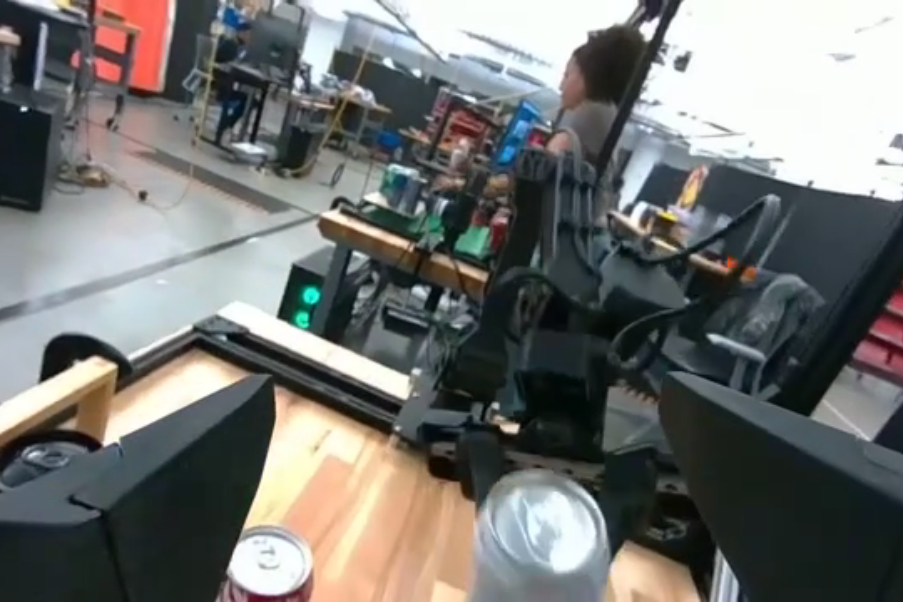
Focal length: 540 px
the silver lid at column 544, row 519 distance from fingertips: 16.8 cm.
